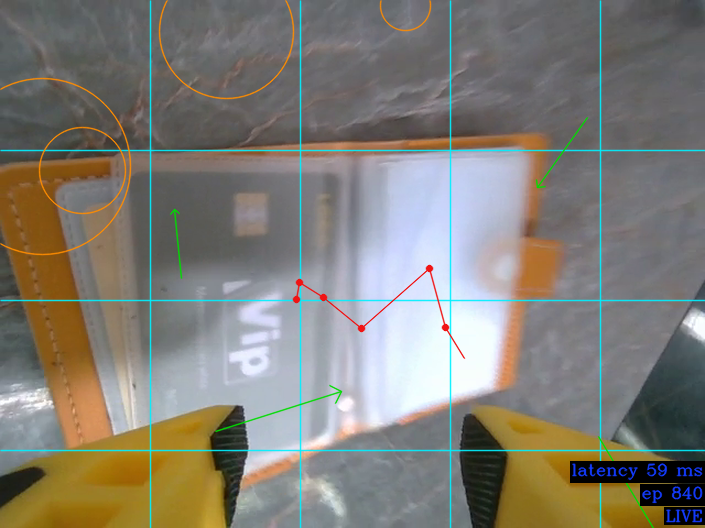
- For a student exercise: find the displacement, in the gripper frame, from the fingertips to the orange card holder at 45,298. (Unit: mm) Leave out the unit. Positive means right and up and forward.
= -68, 24, 12
